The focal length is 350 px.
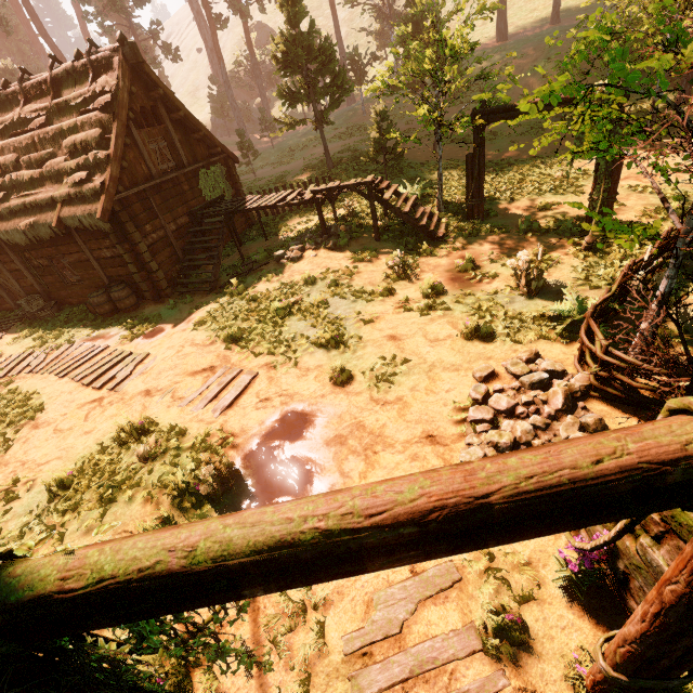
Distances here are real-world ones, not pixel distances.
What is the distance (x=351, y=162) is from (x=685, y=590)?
23672 millimetres

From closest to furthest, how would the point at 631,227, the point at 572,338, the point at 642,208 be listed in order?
the point at 631,227 → the point at 572,338 → the point at 642,208

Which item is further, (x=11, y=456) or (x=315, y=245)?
(x=315, y=245)

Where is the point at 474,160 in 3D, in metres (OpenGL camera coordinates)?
(4.25, 6.15, -11.47)

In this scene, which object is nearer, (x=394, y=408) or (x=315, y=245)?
(x=394, y=408)

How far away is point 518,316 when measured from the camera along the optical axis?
302 inches

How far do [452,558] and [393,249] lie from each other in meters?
9.80

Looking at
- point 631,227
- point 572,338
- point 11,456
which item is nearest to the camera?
point 631,227

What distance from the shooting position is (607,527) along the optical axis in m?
3.64

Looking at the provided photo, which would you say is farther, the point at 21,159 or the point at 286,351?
the point at 21,159

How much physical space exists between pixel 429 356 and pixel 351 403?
1.97 m

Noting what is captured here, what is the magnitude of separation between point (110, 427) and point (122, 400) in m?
0.84

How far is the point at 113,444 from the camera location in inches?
279

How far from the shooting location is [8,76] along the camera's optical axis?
109ft

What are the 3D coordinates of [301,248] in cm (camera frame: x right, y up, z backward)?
(-167, 363, -1285)

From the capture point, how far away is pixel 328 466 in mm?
5719

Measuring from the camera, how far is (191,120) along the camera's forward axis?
15031 millimetres

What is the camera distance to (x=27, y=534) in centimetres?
586

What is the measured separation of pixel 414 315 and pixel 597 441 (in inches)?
298

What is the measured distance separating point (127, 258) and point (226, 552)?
14.0 metres

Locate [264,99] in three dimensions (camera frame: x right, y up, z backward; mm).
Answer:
(-8980, 27179, -38062)

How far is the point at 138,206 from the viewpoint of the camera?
12664 mm

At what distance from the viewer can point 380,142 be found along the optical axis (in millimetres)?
15891
